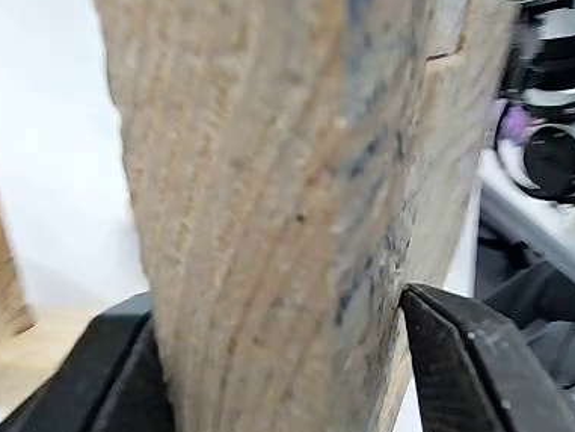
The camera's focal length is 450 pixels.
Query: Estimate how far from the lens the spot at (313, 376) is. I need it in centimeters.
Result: About 6.2 cm
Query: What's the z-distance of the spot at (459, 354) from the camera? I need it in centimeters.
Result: About 6.5 cm
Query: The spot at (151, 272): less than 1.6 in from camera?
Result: No
